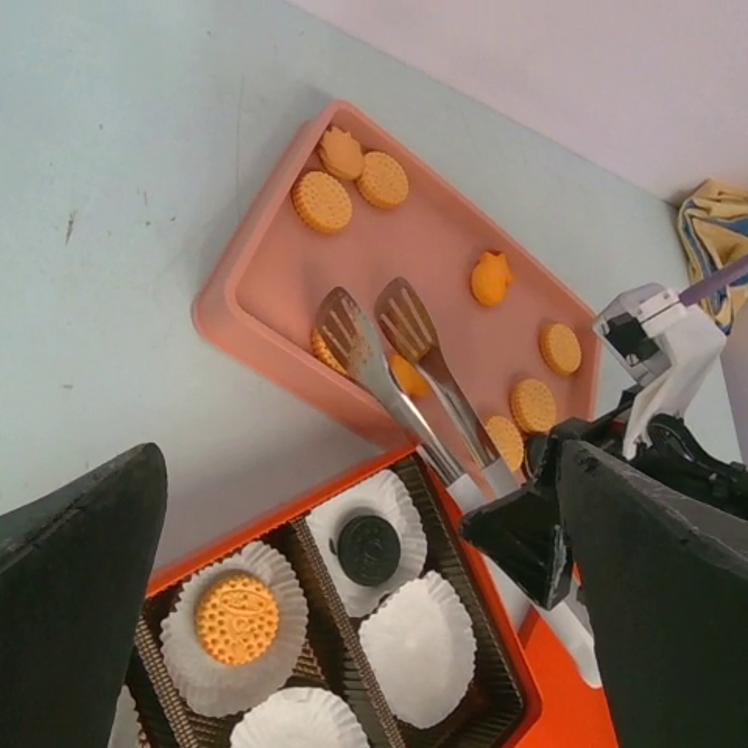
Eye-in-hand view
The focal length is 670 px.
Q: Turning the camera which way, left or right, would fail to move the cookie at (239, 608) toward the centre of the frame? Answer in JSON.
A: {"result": "right"}
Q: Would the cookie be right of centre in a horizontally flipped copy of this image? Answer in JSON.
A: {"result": "yes"}
